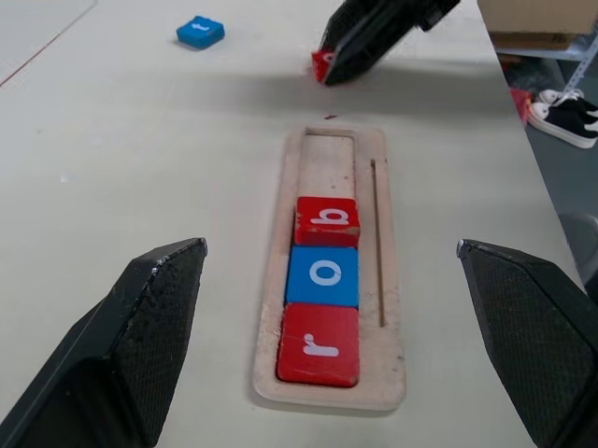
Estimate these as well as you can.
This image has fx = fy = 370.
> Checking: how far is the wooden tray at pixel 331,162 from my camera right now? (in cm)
21.8 cm
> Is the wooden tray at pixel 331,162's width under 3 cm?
nope
